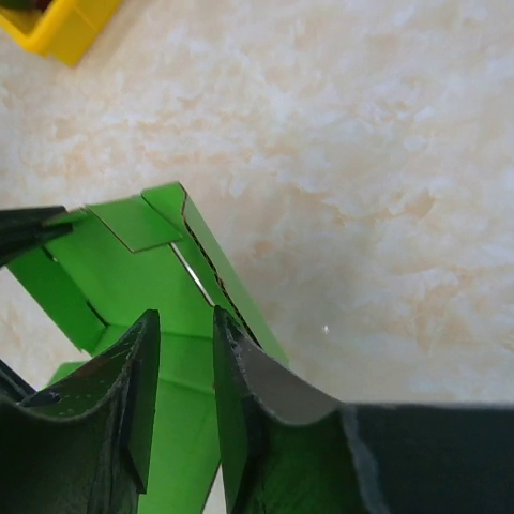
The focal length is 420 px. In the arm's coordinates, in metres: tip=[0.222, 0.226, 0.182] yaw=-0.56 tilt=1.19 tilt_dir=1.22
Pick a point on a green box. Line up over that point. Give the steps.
Green box: pixel (146, 262)
Where the gripper would land: (296, 346)
Offset right in the picture ≈ -0.030 m
Offset up in the picture ≈ 0.029 m
Picture right, in the arm's axes = (cos(yaw), sin(yaw)) = (cos(-0.56), sin(-0.56)) = (0.847, -0.531)
Picture up, in the arm's axes = (-sin(yaw), cos(yaw)) = (0.531, 0.847)
Move = offset right * picture right + offset up * picture up = -0.030 * (0.847, -0.531) + 0.029 * (0.531, 0.847) = (-0.010, 0.040) m
Target = tip + move = (0.222, 0.226) + (-0.010, 0.040) = (0.212, 0.266) m
Length of the move = sqrt((-0.010)^2 + 0.040^2) = 0.041 m
Lined up to begin with (within 0.02 m)? 0.041 >= 0.02, so no
